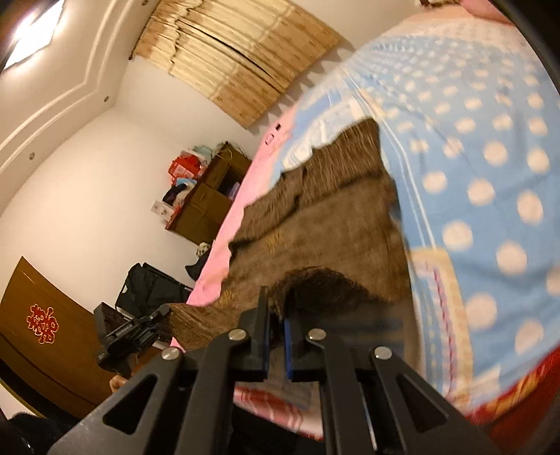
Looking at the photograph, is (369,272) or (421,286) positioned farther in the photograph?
(369,272)

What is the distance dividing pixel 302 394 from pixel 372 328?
0.379ft

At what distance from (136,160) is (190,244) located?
1.275m

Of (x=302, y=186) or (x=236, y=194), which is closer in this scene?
(x=302, y=186)

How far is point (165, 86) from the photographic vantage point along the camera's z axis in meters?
1.898

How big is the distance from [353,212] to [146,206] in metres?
2.299

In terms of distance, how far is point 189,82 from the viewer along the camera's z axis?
1824mm

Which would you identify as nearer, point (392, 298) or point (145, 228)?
point (392, 298)

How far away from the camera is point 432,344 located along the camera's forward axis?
0.125 metres

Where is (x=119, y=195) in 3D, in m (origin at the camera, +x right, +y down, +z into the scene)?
(-1.655, -0.477, 1.832)

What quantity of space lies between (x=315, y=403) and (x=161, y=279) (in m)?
1.836

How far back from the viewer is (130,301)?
1491 millimetres

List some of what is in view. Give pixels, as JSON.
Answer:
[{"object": "dark brown wooden door", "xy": [52, 325]}]

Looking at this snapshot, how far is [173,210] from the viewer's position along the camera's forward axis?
6.542ft

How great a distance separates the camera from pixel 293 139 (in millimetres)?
728

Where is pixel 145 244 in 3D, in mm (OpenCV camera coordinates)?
(-1281, 53, 1870)

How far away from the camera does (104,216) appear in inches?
65.42

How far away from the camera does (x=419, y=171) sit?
0.677 ft
